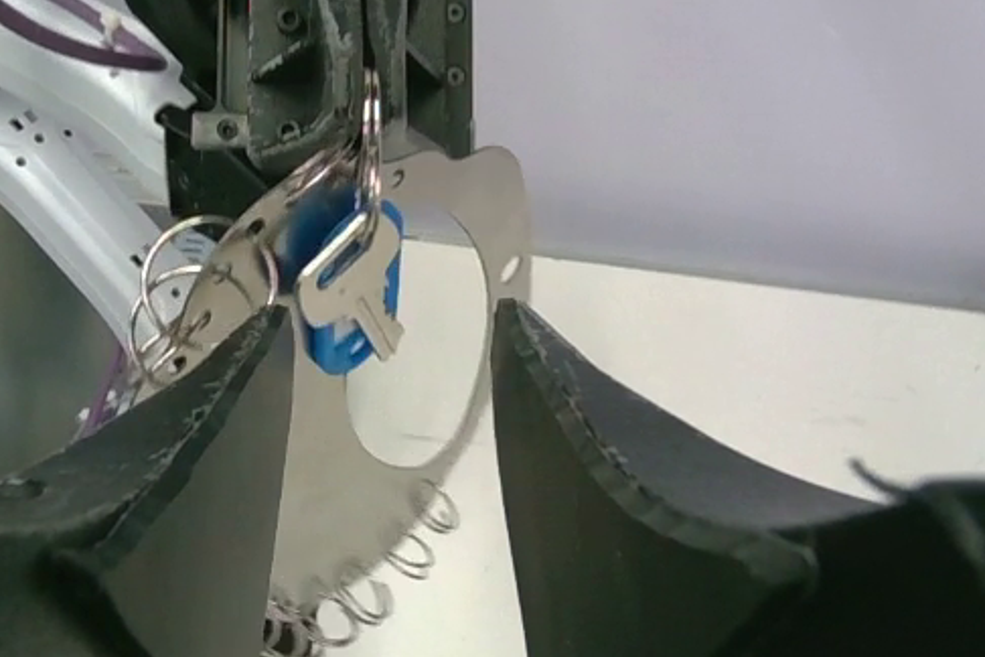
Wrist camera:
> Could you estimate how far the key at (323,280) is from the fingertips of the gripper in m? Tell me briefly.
Right now, the key at (323,280) is 0.032 m from the gripper tips.
